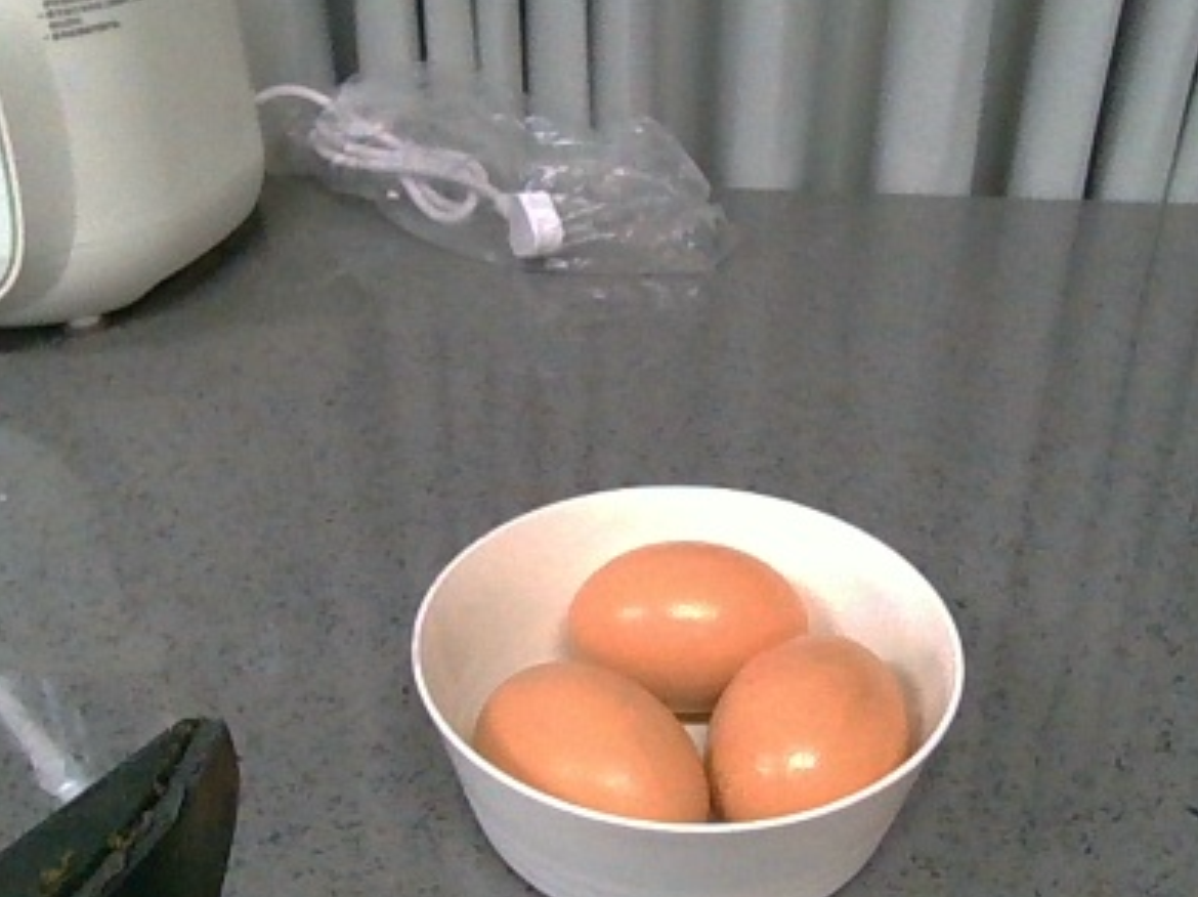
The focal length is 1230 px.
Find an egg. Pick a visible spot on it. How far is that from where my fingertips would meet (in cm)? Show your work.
Where the fingertips would meet: pixel (709, 766), depth: about 10.0 cm
Egg: pixel (812, 723), depth: about 24.6 cm
Ahead = object depth - fingertip depth = 24.6 - 10.0 = 14.6 cm
Right of the fingertips: about 3.2 cm
Down from the fingertips: about 2.4 cm
Total distance = sqrt(ahead^2 + right^2 + down^2) = sqrt(14.6^2 + 3.2^2 + 2.4^2) = 15.1 cm
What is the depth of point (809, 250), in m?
0.63
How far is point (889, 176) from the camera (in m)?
0.72
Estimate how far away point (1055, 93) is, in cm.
68.3
